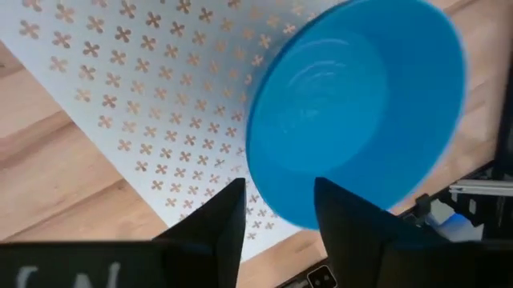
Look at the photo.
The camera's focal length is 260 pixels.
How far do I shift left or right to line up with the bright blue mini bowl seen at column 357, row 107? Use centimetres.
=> 5.5 centimeters right.
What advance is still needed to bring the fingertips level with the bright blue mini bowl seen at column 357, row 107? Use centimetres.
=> 7.4 centimeters.
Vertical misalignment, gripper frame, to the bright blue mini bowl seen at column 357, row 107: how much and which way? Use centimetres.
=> 2.1 centimeters up.
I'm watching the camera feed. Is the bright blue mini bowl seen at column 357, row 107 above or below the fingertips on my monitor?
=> Above.
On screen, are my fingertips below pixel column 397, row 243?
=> No.
